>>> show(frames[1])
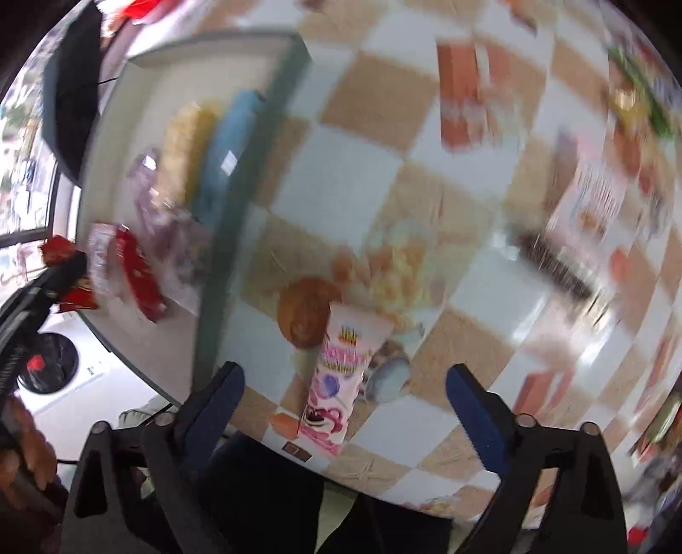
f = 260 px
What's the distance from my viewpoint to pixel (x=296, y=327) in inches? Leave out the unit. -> 8.4
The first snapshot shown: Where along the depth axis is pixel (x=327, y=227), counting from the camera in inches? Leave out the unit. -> 7.5
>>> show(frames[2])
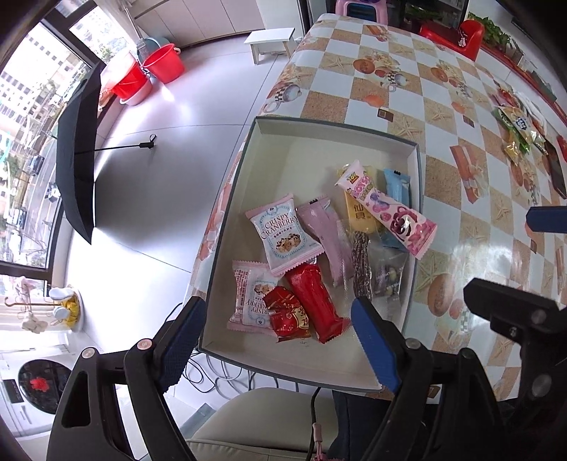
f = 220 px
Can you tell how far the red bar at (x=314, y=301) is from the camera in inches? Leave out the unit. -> 8.4
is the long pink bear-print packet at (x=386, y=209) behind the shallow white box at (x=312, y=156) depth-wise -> nope
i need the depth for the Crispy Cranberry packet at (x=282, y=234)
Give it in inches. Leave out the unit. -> 8.8
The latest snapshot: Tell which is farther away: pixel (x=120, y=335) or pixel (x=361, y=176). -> pixel (x=120, y=335)
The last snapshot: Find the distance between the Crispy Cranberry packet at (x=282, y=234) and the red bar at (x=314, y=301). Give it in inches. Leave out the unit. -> 3.0
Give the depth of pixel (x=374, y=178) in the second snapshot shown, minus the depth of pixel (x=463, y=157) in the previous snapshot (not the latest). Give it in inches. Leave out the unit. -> 3.3
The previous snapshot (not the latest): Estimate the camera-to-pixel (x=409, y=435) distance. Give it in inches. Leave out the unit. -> 8.5
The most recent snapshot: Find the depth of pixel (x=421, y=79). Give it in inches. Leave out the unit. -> 10.0
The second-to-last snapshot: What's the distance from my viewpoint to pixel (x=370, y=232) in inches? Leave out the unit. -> 7.3
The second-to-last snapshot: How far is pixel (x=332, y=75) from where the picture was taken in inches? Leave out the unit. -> 6.3
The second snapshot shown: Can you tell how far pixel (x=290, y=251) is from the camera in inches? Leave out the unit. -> 8.7
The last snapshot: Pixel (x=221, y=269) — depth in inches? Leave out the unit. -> 9.3
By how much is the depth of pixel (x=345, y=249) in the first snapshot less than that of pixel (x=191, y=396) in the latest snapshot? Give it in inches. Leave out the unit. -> 25.1
